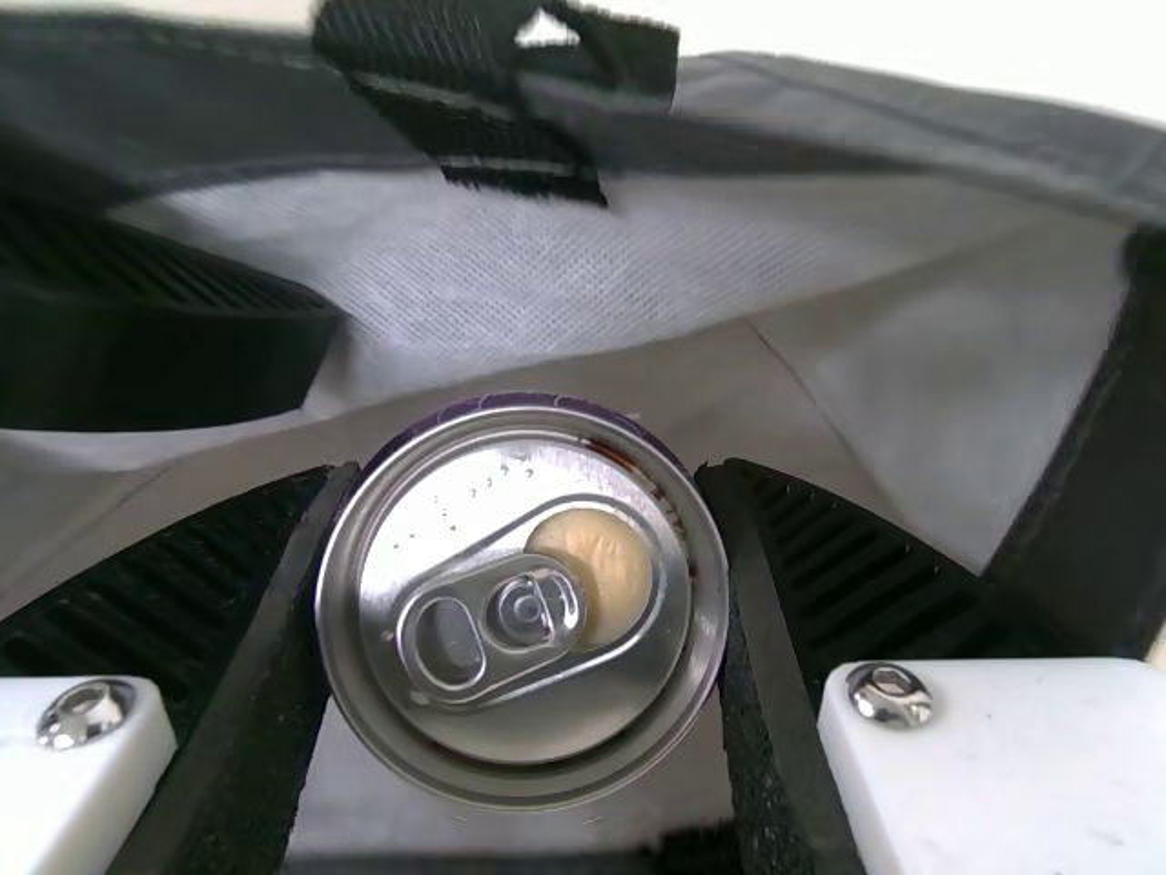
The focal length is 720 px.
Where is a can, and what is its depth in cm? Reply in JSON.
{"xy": [520, 673], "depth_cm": 9.3}
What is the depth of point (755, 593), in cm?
8.6
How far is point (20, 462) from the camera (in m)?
0.155
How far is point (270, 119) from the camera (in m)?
0.110
